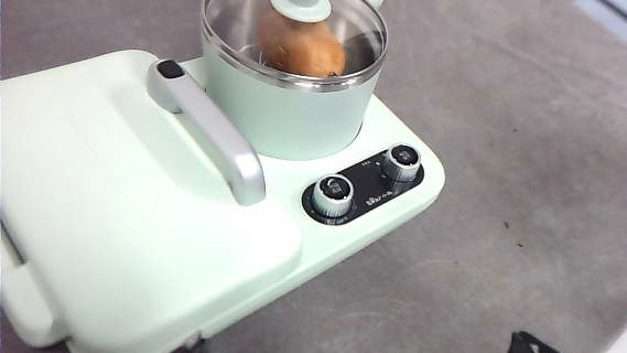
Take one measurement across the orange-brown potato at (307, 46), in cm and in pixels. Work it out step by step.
Physical size ~ 7.6 cm
Endpoints: (258, 37), (344, 54)
Apparent size = sqrt((344 - 258)**2 + (54 - 37)**2) = 88 px
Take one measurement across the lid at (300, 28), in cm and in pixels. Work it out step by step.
Physical size ~ 15.9 cm
Endpoints: (203, 28), (385, 28)
Apparent size = 385 - 203 = 182 px
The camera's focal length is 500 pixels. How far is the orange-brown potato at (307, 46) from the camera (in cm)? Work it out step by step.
Depth = focal length * physical size / apparent size = 500 * 7.6 / 88 = 43.2 cm
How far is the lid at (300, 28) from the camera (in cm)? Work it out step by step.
Depth = focal length * physical size / apparent size = 500 * 15.9 / 182 = 43.7 cm
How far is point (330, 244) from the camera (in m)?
0.41
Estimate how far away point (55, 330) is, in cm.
30.6
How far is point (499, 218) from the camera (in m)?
0.55
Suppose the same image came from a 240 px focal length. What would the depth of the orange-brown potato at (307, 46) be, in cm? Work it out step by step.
Depth = focal length * physical size / apparent size = 240 * 7.6 / 88 = 20.7 cm
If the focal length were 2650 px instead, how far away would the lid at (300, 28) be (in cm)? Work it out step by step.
Depth = focal length * physical size / apparent size = 2650 * 15.9 / 182 = 231.5 cm
